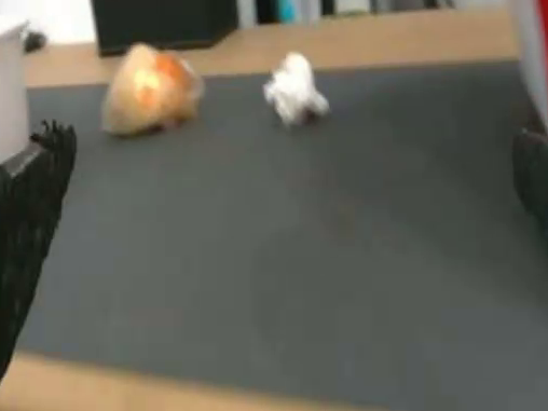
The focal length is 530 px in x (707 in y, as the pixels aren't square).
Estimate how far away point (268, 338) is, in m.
0.243
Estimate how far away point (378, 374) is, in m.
0.212
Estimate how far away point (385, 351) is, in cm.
22.2
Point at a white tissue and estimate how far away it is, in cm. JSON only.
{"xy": [292, 94], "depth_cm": 45.2}
